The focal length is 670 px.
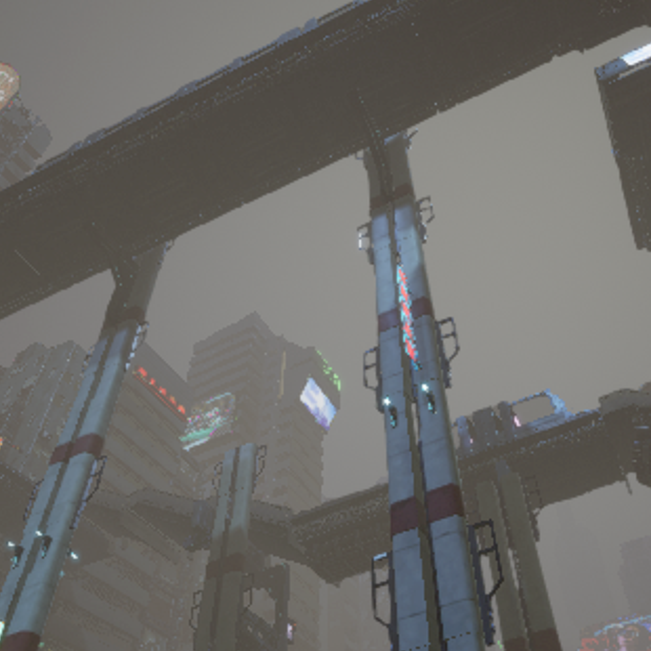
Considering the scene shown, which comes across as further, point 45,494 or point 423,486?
point 45,494

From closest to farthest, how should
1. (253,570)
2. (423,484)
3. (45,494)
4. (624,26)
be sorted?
1. (423,484)
2. (45,494)
3. (624,26)
4. (253,570)

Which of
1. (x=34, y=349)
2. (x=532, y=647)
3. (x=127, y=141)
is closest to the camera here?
(x=532, y=647)

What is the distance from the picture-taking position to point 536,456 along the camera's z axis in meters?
32.5

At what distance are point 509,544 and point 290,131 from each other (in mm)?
22693

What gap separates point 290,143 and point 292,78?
123 inches

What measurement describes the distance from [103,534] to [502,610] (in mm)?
36464

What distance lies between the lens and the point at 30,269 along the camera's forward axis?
41277 mm

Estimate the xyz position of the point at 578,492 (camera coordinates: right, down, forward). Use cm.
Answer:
(1394, 917, 3428)

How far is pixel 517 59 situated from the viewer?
1298 inches

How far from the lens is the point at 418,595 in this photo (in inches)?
644

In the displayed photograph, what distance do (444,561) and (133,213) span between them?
2815cm

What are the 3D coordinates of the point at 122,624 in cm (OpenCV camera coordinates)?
(-1660, 2540, 5728)

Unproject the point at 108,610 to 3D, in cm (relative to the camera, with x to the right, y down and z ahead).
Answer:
(-1751, 2379, 5671)

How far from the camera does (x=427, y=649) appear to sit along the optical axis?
15200 mm

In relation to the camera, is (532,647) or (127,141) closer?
(532,647)

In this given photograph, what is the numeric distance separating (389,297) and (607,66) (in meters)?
17.6

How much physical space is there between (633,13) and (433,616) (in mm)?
28918

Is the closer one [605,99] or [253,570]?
[605,99]

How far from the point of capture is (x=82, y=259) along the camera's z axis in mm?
40710

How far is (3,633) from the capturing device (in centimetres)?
2340

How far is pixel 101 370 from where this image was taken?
3480cm

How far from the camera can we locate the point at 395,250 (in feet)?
98.8
